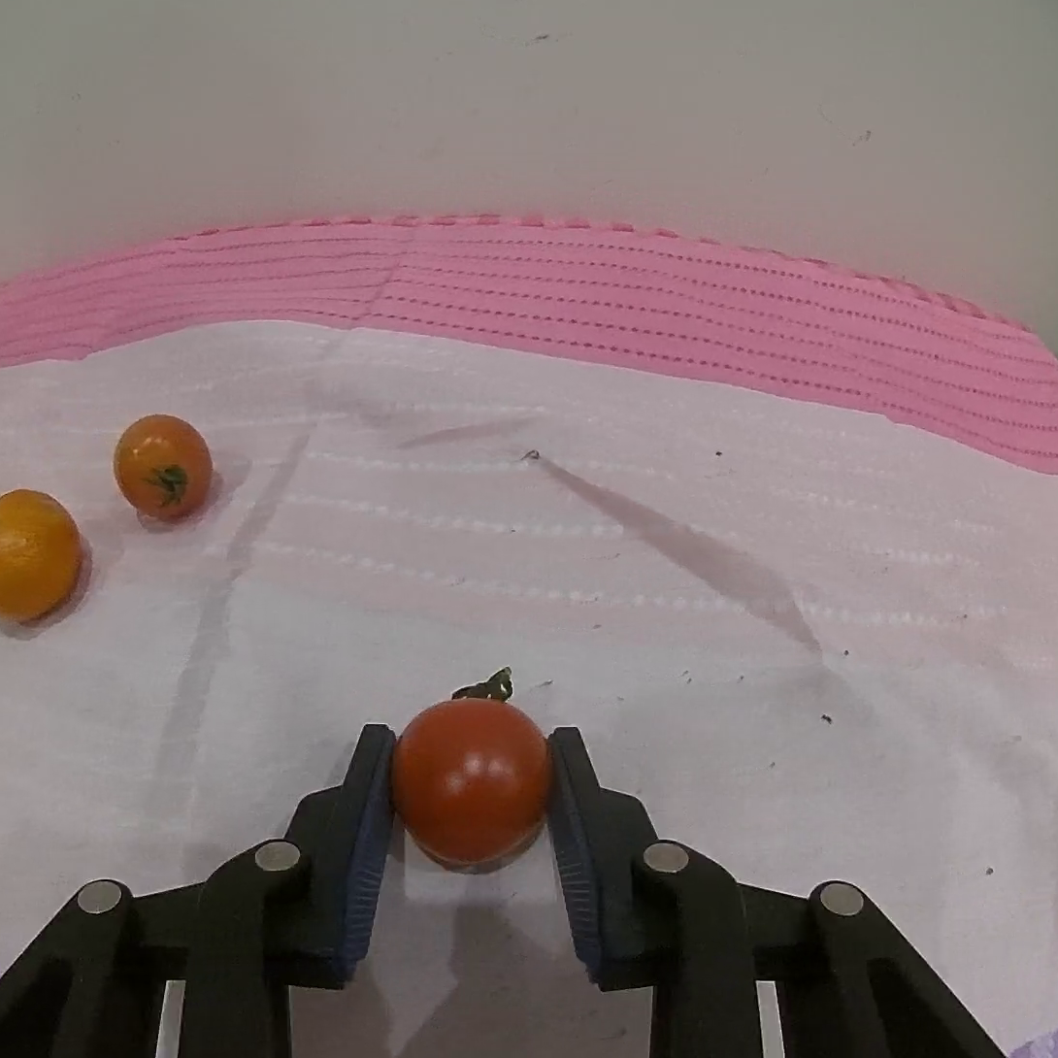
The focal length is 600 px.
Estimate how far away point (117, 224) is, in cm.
30.3
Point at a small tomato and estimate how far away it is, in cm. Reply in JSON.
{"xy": [162, 466], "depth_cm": 15.0}
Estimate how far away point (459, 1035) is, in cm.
8.9
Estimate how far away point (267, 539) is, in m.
0.157
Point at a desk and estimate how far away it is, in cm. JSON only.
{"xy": [660, 611], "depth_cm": 14.1}
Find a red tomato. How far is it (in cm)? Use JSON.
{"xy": [471, 781], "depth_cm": 9.8}
